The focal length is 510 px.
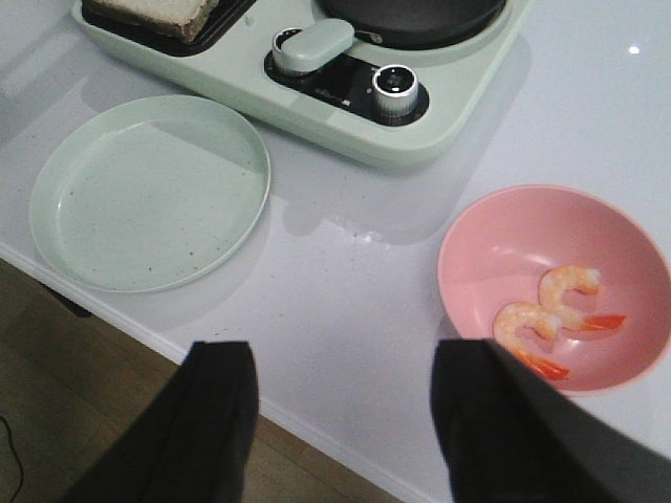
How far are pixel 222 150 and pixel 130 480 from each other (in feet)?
1.25

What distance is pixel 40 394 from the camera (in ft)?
3.72

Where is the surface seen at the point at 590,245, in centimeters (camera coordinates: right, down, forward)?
(17.0, 0.4, 34.2)

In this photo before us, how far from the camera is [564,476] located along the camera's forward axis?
7.3cm

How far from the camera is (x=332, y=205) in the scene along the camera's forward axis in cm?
40.6

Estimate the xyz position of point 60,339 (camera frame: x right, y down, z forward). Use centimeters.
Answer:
(-62.5, 22.9, 119.5)

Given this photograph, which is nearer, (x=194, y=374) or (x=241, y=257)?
(x=194, y=374)

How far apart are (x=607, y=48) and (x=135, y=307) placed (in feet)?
1.52

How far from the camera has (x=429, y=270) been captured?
0.38 m

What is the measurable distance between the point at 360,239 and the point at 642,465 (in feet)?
1.06

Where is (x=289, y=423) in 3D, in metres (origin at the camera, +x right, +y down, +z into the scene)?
(-0.027, 0.118, 0.332)

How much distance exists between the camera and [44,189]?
410mm

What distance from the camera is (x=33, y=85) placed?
0.49 metres

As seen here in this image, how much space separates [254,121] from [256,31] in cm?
7.2

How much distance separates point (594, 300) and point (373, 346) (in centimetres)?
14.7

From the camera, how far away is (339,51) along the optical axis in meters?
0.36

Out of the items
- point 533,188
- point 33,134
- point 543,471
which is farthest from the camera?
point 33,134

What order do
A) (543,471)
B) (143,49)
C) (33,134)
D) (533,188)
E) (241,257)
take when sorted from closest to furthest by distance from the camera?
(543,471), (533,188), (241,257), (143,49), (33,134)

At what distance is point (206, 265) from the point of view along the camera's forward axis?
1.246ft

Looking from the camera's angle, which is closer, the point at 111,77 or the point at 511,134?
the point at 511,134

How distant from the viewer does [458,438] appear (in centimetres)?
9.3

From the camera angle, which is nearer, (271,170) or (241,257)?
(241,257)

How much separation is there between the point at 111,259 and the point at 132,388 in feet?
2.77
